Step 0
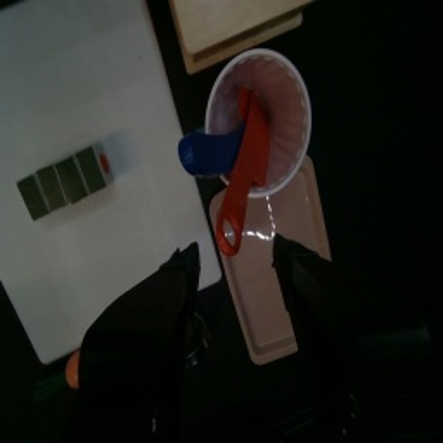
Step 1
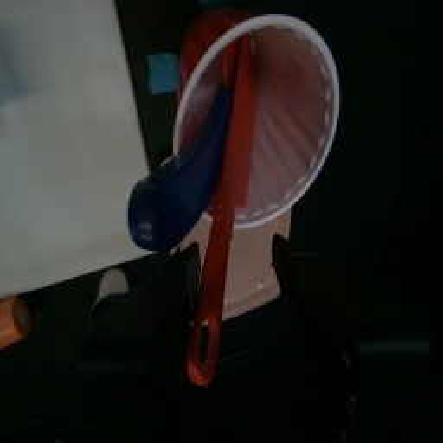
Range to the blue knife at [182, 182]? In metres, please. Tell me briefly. Approximately 0.123 m.
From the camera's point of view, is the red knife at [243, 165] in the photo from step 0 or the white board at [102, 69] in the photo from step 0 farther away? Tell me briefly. Probably the white board.
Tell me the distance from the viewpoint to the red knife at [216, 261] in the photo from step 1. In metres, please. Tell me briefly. Maybe 0.132 m.
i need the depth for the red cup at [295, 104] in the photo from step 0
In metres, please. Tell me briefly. Roughly 0.257 m from the viewpoint.
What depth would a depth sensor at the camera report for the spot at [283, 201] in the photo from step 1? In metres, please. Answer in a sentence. I'd estimate 0.179 m.
